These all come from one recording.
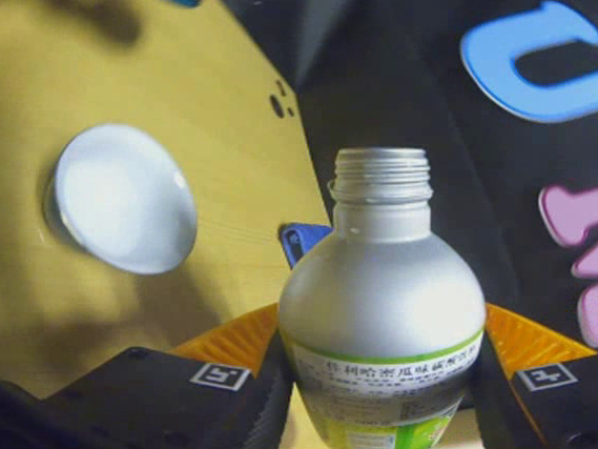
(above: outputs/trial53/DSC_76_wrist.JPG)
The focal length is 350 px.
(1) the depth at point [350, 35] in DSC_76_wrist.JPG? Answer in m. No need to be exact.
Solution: 0.51
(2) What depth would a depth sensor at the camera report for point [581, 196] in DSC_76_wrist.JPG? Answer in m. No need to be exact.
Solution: 0.37
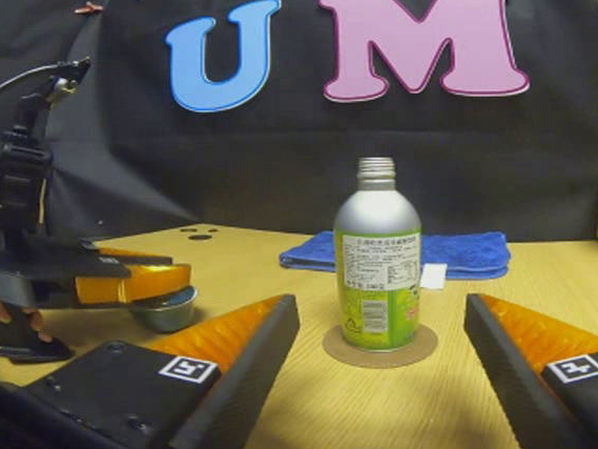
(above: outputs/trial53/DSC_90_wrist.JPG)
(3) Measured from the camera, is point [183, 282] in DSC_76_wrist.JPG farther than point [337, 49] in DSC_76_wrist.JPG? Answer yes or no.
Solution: No
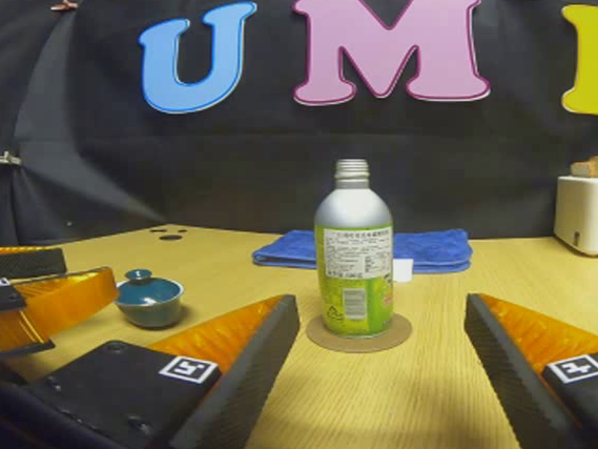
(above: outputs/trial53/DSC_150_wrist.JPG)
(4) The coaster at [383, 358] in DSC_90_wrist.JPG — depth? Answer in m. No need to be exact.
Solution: 0.25
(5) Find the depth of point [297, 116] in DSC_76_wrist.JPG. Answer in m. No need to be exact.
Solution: 0.62
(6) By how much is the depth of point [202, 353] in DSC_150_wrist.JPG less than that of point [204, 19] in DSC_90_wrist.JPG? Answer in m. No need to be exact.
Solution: 0.50
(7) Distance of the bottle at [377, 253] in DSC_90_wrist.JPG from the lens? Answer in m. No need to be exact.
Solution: 0.23
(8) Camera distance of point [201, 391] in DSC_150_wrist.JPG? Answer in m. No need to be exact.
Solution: 0.08
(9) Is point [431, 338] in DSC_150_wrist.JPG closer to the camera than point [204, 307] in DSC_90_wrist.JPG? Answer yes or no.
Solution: Yes
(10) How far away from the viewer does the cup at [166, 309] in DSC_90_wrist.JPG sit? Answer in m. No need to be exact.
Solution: 0.28
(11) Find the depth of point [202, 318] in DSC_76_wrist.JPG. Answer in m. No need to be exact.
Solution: 0.25
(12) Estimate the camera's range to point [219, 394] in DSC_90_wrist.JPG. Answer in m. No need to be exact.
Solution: 0.08
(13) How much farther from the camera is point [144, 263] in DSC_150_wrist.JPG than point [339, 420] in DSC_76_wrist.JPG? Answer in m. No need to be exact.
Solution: 0.42
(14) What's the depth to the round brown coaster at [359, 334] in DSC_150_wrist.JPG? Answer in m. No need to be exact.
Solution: 0.29
